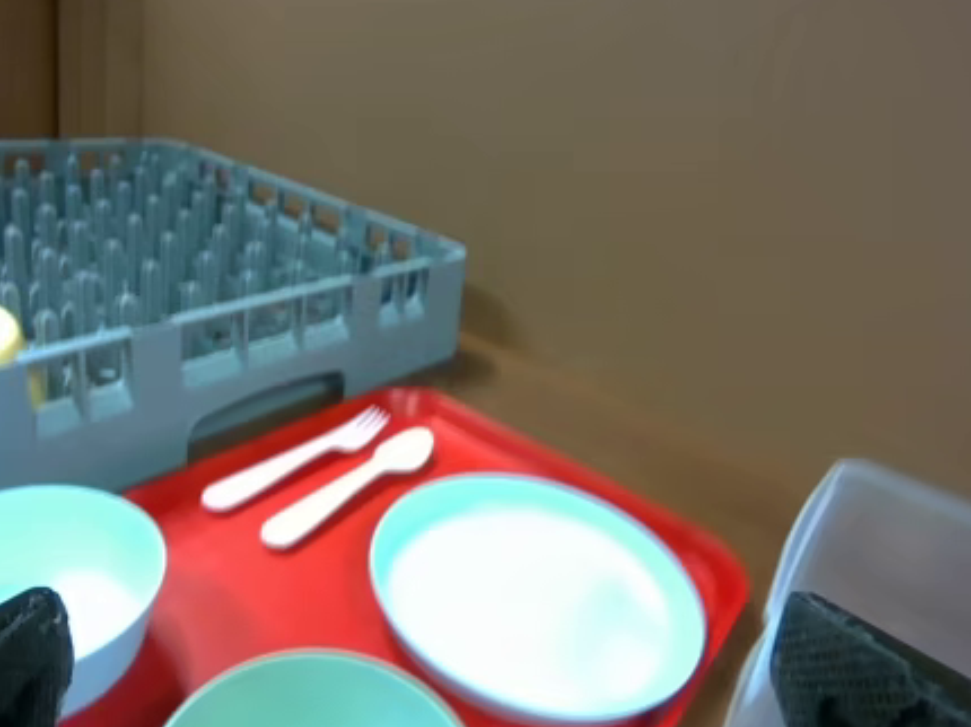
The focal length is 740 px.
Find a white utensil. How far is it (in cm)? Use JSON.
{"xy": [407, 450], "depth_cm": 51.8}
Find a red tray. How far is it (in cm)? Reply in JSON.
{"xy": [245, 597], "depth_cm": 38.3}
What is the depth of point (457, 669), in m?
0.357
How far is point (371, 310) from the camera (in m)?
0.587
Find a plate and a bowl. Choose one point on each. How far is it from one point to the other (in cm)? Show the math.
Plate: at (536, 594), depth: about 41.3 cm
Bowl: at (305, 705), depth: about 29.5 cm
Offset across the image: about 11.2 cm
Depth offset = 41.3 - 29.5 = 11.8 cm
Straight-line distance = sqrt(offset across the image^2 + depth offset^2) = sqrt(11.2^2 + 11.8^2) = 16.3 cm
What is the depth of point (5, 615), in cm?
8.2
